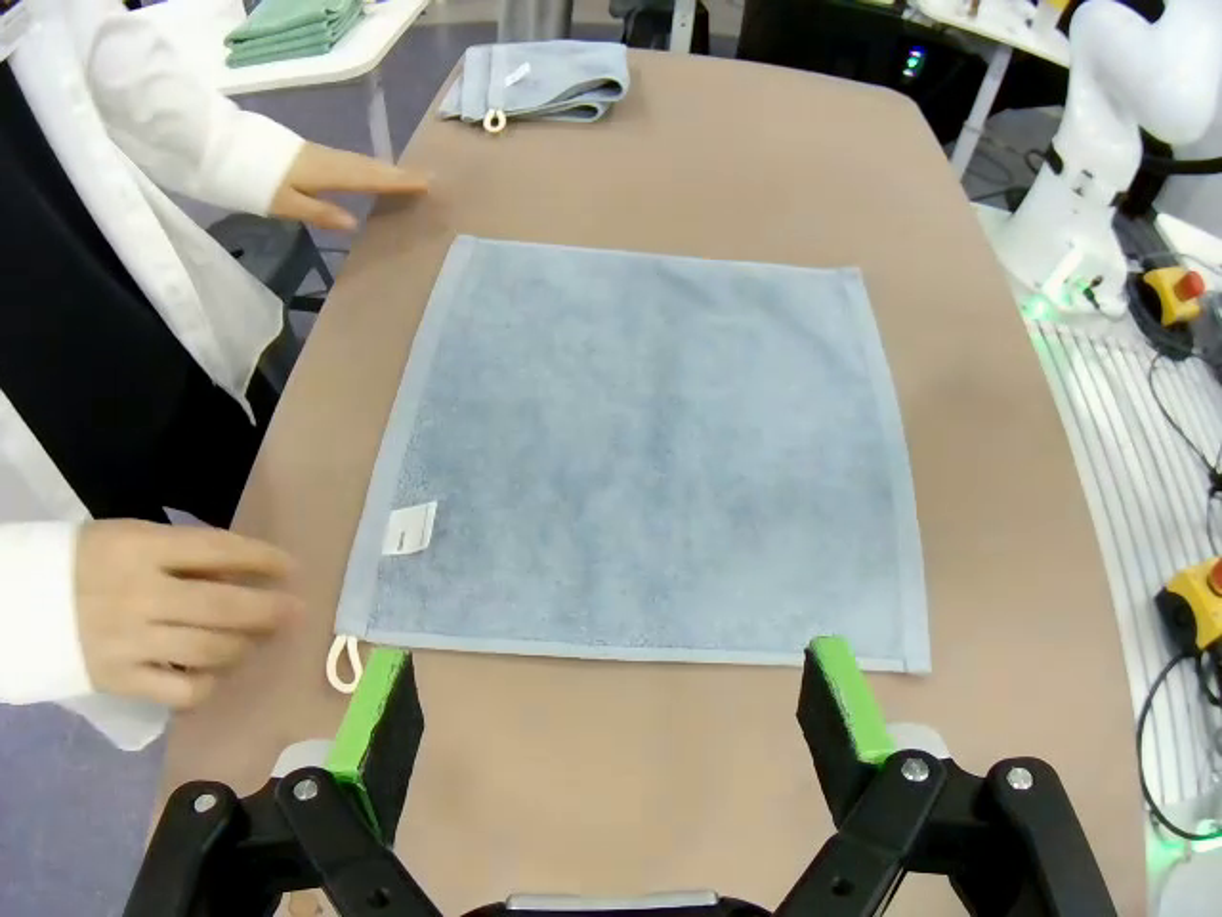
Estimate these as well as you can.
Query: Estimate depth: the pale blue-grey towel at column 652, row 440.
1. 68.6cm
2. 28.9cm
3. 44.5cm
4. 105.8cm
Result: 3. 44.5cm
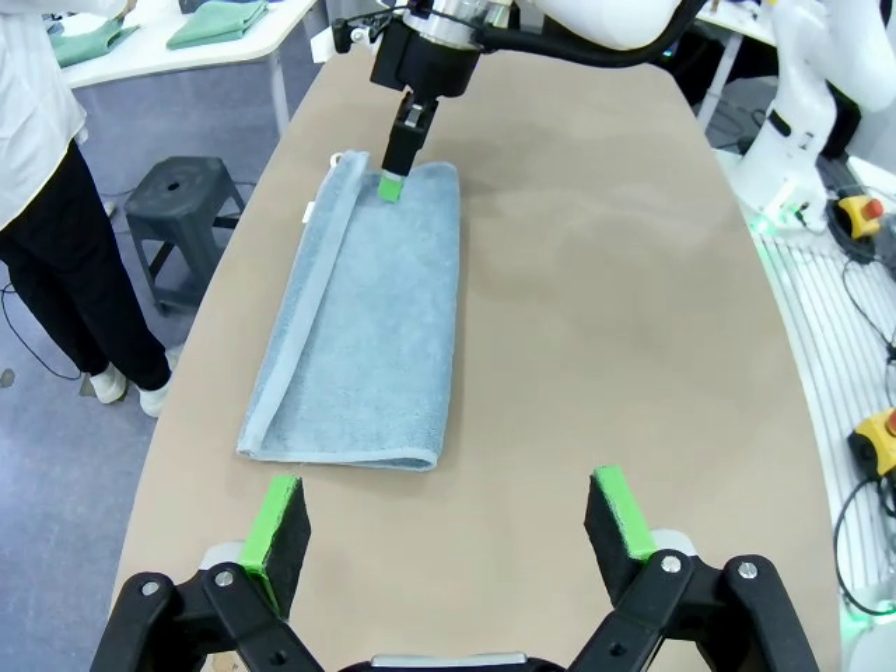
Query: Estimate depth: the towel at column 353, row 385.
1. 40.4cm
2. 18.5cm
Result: 1. 40.4cm
